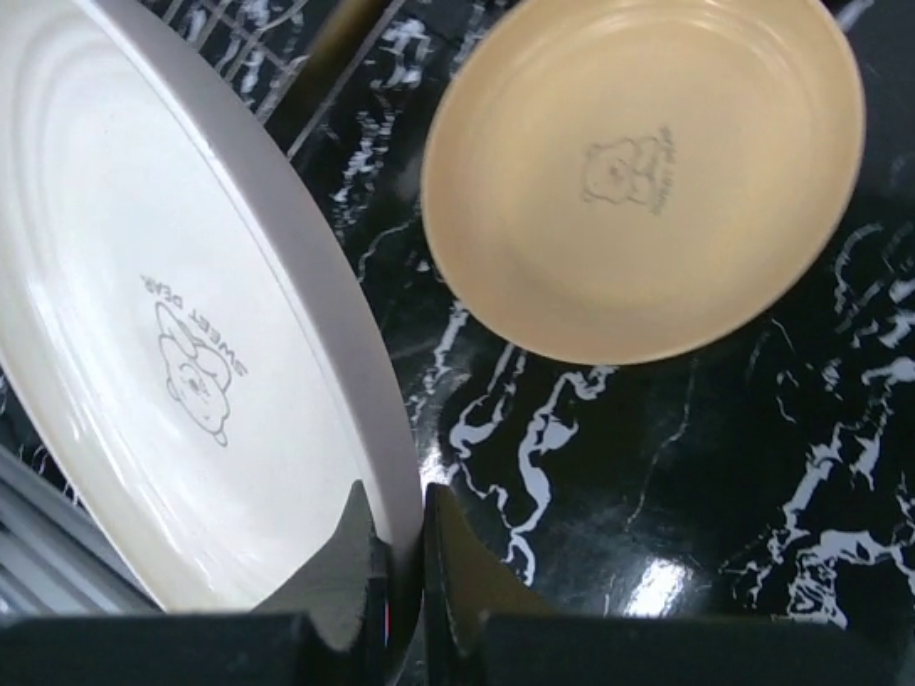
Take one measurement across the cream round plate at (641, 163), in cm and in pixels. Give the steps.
True span ~ 19.7 cm
Opposite edges: (423, 181), (853, 181)
Span in the image = 853 - 423 = 430 px
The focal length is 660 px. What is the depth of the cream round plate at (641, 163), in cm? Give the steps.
Distance = focal length * true span / span in the image = 660 * 19.7 / 430 = 30.2 cm
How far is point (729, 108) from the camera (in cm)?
30.7
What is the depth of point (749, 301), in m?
0.285
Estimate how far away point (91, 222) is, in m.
0.188
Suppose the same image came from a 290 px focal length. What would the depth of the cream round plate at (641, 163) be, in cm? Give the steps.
Distance = focal length * true span / span in the image = 290 * 19.7 / 430 = 13.3 cm
